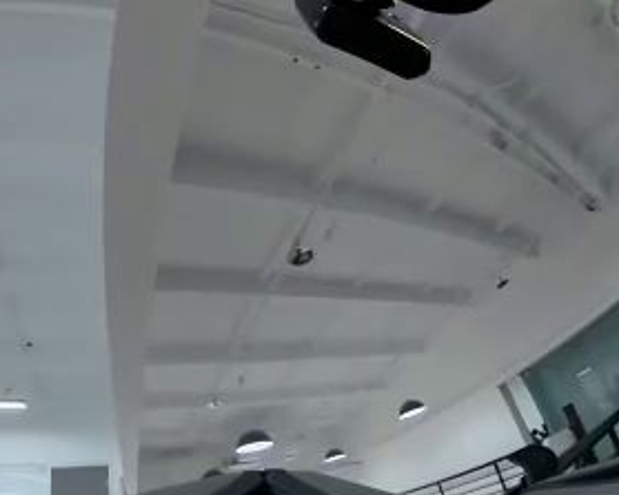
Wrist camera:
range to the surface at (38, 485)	122.5 inches
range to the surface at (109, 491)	142.7 inches
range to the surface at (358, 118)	111.3 inches
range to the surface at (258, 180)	113.4 inches
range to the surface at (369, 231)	153.7 inches
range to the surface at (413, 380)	263.9 inches
